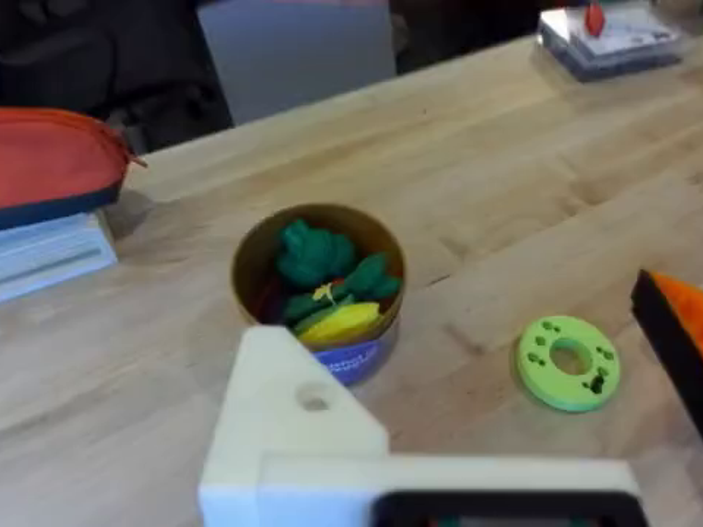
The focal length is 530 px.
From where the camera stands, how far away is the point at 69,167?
0.486 meters

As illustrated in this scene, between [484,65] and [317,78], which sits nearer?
[484,65]

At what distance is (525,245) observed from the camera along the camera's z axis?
1.850 ft

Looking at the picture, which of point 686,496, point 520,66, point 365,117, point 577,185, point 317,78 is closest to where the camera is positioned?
point 686,496

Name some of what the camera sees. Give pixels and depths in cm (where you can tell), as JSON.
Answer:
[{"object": "green disc", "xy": [567, 360], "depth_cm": 47.4}, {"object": "red pouch", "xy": [10, 169], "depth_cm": 47.2}, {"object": "bare white holder", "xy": [290, 426]}, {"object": "bucket", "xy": [320, 294], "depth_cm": 42.1}]

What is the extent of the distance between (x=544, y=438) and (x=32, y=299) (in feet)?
1.577

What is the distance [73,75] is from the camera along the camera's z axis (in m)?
1.291

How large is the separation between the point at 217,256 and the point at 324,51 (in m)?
1.250

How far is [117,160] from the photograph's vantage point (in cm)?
50.8

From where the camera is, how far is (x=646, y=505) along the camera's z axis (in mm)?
398

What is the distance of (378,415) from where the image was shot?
0.448 metres

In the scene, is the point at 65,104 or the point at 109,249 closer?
the point at 109,249

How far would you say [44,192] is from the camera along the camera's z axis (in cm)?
48.7

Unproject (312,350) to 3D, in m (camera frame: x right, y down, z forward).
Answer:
(-0.027, 0.062, 0.383)

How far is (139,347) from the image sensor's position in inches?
19.29

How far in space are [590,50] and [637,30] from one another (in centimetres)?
10.3

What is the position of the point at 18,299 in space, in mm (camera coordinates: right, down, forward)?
(-312, 34, 522)

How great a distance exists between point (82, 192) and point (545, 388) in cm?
44.4
